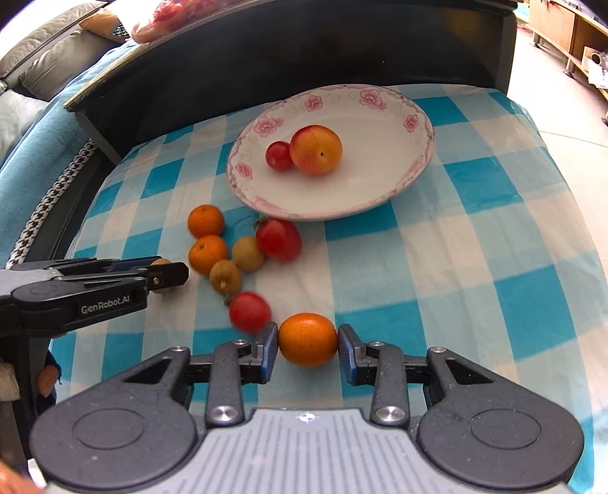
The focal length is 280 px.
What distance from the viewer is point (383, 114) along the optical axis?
0.243m

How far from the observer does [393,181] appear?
203mm

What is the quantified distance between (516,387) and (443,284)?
0.122 meters

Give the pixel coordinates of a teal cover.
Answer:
[34,159]

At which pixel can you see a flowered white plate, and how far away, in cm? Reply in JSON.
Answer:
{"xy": [360, 190], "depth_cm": 21.5}

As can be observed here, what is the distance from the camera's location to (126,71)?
251 millimetres

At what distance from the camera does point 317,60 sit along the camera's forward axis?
26.4cm

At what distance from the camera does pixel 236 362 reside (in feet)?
0.274

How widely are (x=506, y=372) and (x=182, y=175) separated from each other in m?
0.365

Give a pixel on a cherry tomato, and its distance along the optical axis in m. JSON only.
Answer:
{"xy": [278, 154], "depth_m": 0.234}

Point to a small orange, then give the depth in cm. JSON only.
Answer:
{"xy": [307, 341], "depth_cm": 12.7}

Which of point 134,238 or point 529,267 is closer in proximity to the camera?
point 529,267

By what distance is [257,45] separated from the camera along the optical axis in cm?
24.7

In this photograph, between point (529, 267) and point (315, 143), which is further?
point (315, 143)

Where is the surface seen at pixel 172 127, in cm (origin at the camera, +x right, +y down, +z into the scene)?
(-20.6, -20.9, 36.2)

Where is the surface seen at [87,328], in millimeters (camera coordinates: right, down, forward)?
(-237, 69, 232)

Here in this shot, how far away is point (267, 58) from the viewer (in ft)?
0.865

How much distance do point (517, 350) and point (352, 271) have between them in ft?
0.417

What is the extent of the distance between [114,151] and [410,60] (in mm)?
496

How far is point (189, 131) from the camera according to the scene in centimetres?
35.1

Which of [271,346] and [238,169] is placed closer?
[271,346]
